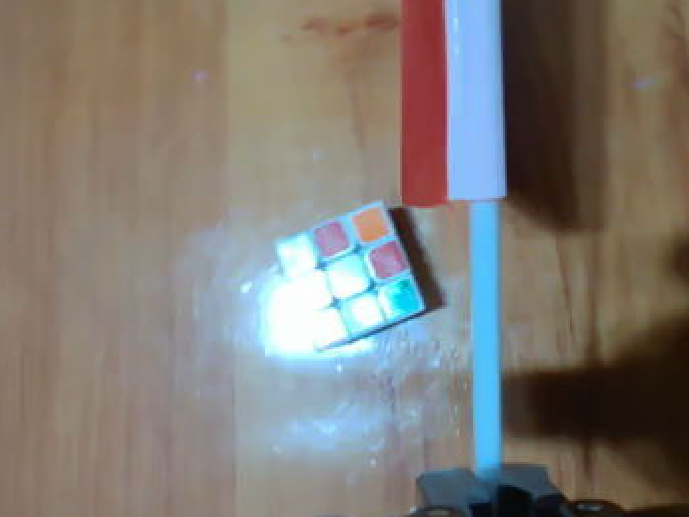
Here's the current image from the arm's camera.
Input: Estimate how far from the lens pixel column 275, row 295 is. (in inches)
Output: 18.8 inches.
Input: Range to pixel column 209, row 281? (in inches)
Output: 19.0 inches.
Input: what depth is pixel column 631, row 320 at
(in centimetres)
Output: 45.7 centimetres.
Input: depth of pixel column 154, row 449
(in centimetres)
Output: 48.1 centimetres.
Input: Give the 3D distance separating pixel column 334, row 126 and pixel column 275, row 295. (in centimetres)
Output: 9.4 centimetres.
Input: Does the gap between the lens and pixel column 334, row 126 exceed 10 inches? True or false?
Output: True.
